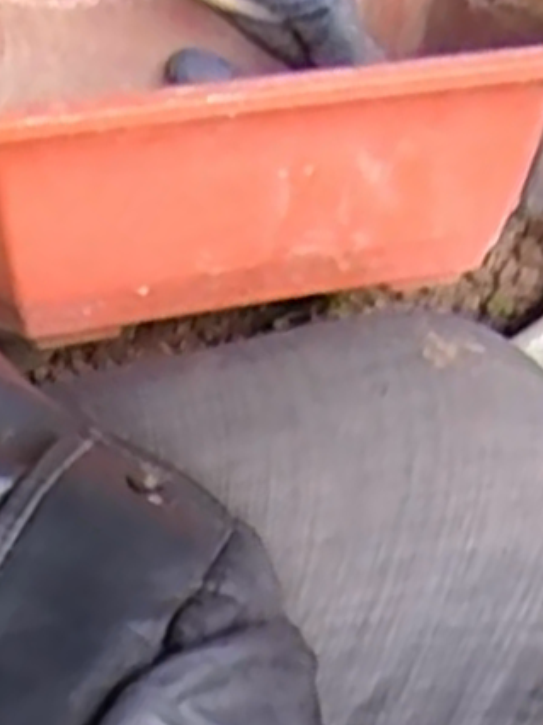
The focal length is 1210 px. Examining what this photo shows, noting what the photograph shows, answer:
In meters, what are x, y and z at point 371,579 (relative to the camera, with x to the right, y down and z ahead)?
(0.025, 0.054, 0.312)

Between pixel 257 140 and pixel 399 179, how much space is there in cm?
6.3

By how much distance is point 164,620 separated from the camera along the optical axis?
25.8 cm

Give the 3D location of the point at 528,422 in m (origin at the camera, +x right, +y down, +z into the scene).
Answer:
(0.068, 0.016, 0.328)

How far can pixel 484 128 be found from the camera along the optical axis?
42.6cm

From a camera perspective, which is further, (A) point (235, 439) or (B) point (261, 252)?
(B) point (261, 252)

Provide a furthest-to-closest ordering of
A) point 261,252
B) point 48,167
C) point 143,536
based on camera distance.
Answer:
point 261,252
point 48,167
point 143,536

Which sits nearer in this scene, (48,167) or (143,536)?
(143,536)

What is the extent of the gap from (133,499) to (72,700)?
0.187 feet

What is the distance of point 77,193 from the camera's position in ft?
1.295

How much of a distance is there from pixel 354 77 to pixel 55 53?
18.4 centimetres

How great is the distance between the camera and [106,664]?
249 millimetres

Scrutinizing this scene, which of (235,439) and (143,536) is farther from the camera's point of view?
(235,439)

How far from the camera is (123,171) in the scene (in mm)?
395

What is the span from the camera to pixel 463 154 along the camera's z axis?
0.436 meters

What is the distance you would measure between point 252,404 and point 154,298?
0.366 ft

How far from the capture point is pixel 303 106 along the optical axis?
39.5 centimetres

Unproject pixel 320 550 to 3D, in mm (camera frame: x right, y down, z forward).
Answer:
(12, 48, 313)

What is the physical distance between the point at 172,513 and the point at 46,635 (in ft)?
0.153

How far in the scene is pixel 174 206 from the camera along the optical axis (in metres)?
0.414

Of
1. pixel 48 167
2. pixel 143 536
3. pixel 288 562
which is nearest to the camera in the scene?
pixel 143 536

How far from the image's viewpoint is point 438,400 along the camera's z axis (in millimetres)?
328

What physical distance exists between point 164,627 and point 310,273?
0.717 ft
